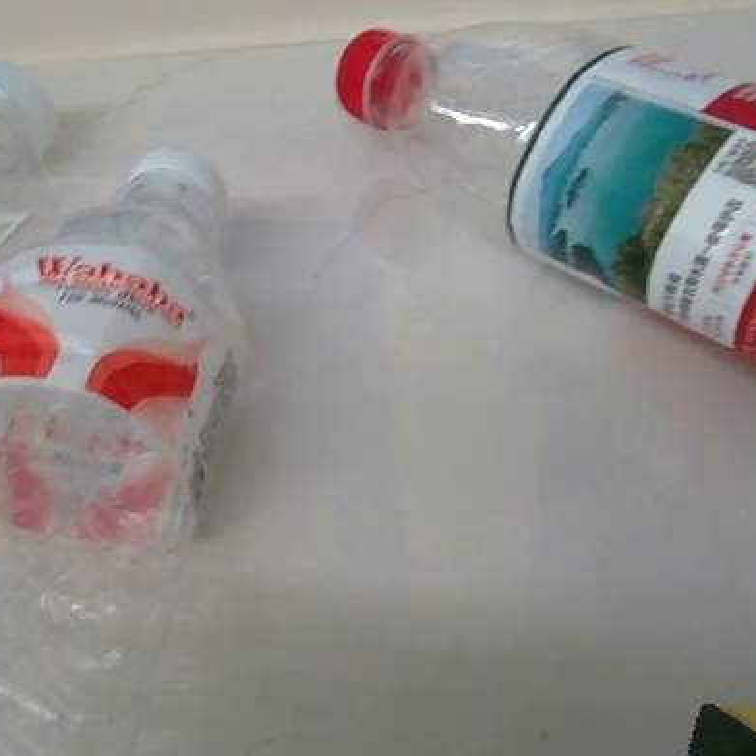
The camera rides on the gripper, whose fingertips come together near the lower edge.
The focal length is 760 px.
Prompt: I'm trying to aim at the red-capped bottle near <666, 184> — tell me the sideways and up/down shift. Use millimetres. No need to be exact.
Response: right: 84 mm; up: 50 mm

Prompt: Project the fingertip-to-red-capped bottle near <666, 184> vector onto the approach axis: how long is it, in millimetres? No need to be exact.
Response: 128 mm

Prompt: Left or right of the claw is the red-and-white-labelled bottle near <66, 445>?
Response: left

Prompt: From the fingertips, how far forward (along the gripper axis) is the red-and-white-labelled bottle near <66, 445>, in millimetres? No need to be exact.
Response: 72 mm

